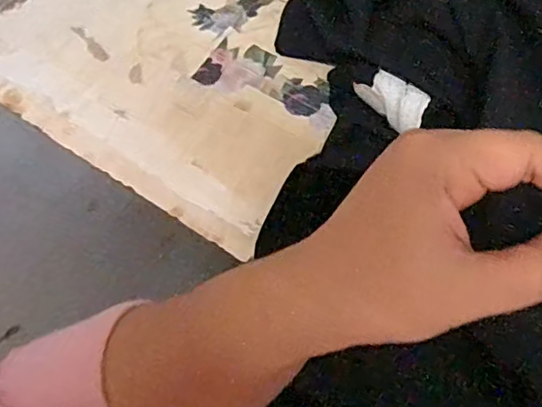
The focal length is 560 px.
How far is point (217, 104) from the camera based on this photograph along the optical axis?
409 millimetres

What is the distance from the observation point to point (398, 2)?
35.3cm

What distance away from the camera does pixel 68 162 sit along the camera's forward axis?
2.144 feet

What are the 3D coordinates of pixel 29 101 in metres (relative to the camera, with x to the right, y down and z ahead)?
(-0.159, -0.076, 0.439)

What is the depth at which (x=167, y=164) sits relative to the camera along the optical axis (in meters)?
0.403

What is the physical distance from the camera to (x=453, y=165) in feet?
0.621

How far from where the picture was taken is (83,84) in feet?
1.431

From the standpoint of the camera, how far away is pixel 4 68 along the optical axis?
0.451 m

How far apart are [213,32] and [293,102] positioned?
0.087m

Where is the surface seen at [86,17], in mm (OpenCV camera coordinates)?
(-133, -143, 453)

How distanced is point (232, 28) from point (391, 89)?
14.8 cm

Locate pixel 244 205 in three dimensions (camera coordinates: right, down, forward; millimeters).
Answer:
(-13, -2, 387)

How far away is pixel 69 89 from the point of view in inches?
17.26

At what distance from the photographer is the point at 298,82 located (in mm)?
402
